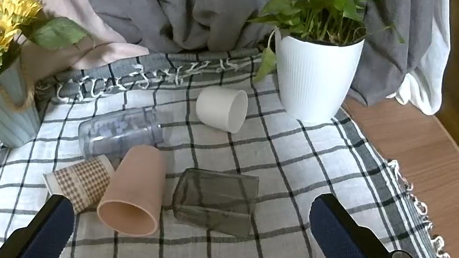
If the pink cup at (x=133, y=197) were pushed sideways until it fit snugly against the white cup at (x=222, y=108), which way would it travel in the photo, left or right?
right

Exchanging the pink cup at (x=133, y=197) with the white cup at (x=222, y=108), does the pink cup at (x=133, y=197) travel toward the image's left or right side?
right

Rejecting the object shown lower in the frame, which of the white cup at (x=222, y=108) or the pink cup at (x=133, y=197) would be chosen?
the white cup

